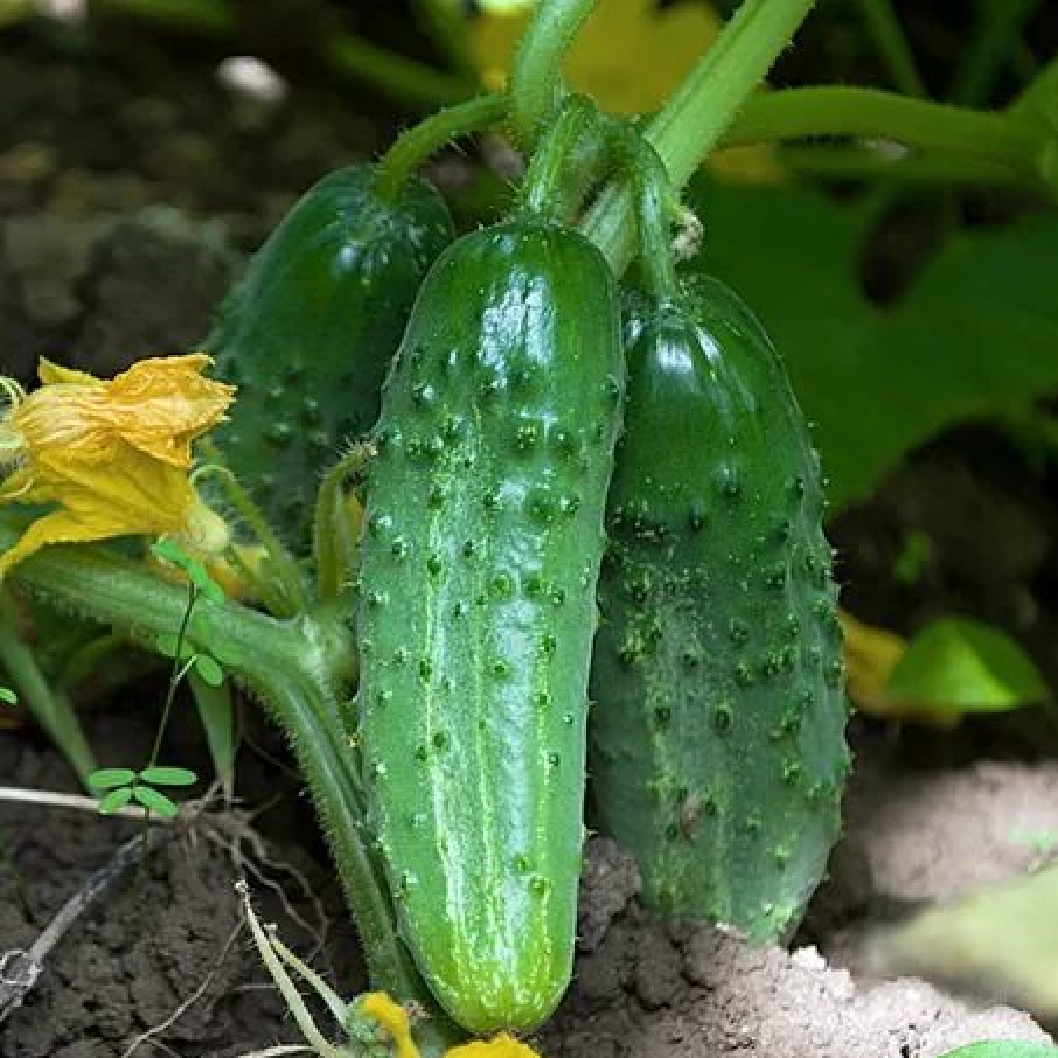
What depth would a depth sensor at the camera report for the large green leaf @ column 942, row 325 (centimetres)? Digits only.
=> 63.1
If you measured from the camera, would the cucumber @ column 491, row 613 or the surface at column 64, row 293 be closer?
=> cucumber @ column 491, row 613
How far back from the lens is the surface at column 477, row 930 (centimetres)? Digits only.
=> 46.9
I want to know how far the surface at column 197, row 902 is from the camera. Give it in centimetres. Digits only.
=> 51.3
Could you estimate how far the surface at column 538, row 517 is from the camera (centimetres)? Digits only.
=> 48.4
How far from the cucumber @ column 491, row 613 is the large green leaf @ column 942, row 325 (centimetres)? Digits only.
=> 17.9
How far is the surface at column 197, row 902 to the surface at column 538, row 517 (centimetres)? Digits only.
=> 7.6
